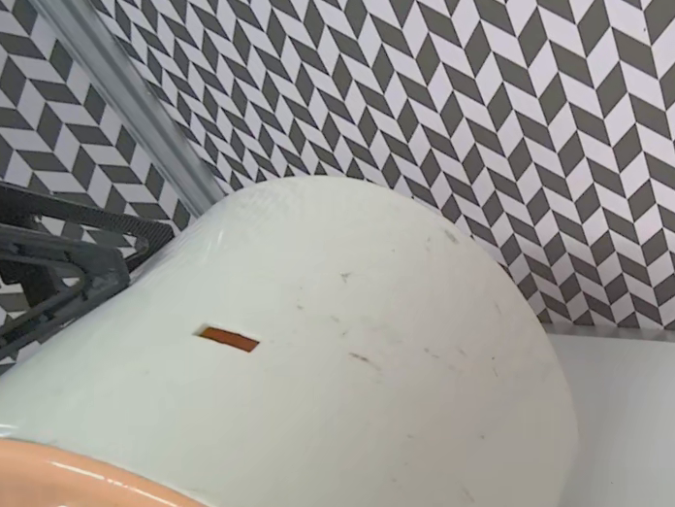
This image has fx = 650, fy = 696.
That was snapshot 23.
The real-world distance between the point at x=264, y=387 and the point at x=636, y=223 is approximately 348 mm.
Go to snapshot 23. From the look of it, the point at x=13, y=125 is 789 mm from the camera.
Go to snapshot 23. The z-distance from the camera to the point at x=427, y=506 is 220 mm.
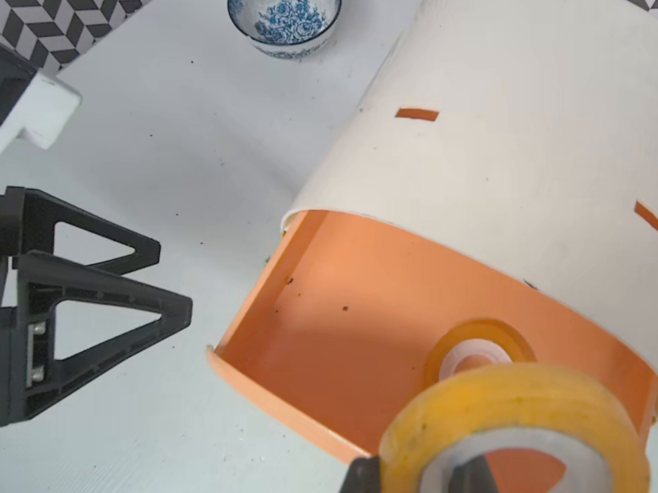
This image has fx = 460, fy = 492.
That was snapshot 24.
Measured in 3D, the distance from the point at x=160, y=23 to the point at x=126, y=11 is 102 mm.
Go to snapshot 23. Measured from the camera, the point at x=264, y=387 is 228 mm away.
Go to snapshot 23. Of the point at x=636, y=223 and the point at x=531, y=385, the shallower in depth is the point at x=531, y=385.
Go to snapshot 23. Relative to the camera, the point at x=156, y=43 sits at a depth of 772 mm.
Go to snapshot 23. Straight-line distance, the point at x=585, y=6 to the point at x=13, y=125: 571 mm.
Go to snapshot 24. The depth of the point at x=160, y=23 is 551 mm.
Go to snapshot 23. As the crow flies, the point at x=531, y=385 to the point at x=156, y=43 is 596 mm.
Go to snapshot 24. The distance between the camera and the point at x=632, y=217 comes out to 191 mm.
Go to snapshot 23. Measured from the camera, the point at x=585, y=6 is 417 mm away.
